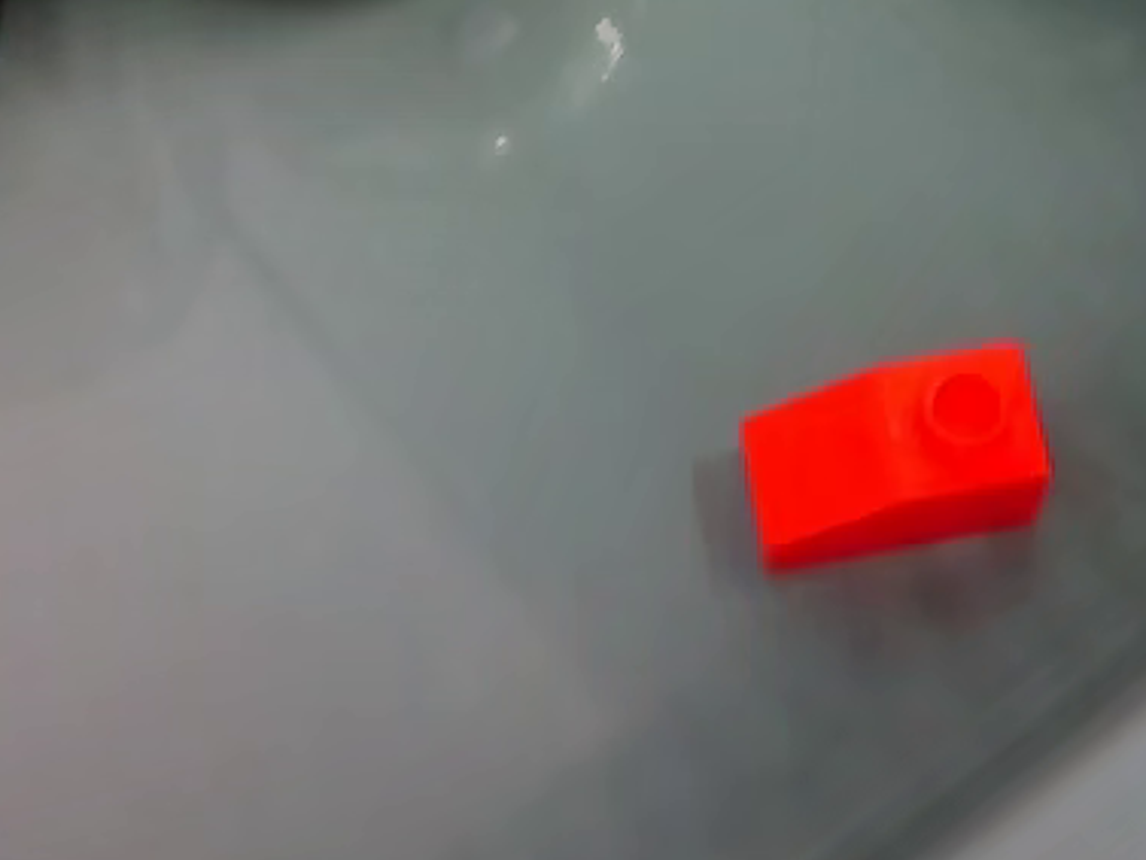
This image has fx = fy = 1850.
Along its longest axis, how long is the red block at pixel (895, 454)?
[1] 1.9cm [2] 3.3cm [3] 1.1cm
2
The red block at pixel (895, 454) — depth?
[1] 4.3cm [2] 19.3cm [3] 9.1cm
2
